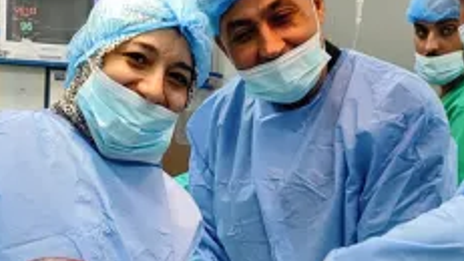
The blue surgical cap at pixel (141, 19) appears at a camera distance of 204.8 centimetres.
